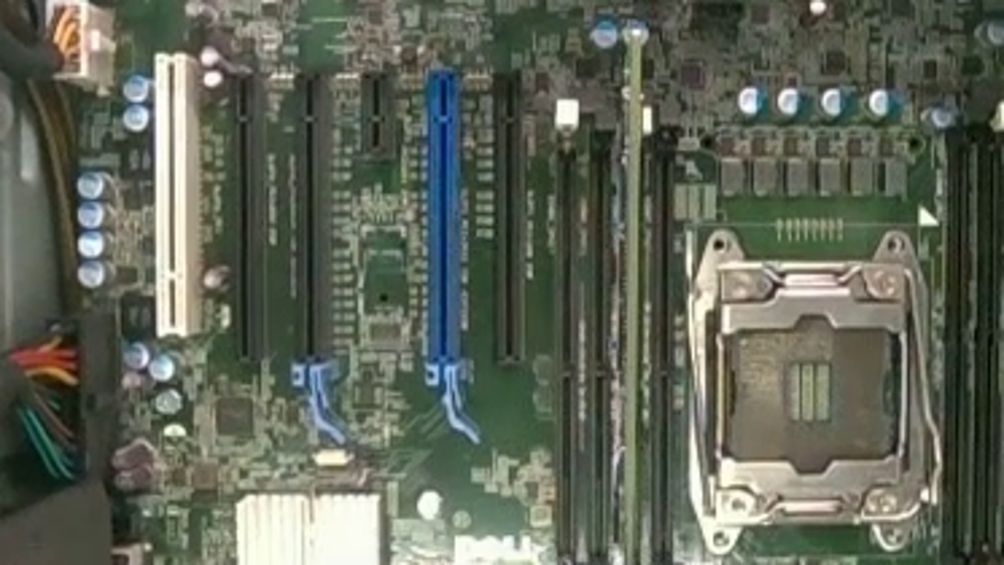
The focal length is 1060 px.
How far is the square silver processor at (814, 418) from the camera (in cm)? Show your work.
True size: about 8.4 cm
Opposite edges: (814, 262), (814, 523)
Apparent size = 523 - 262 = 261 px
Depth = focal length * true size / apparent size = 1060 * 8.4 / 261 = 34.1 cm
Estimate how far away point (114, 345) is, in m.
0.329
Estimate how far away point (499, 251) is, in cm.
33.8
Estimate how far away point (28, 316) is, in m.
0.316
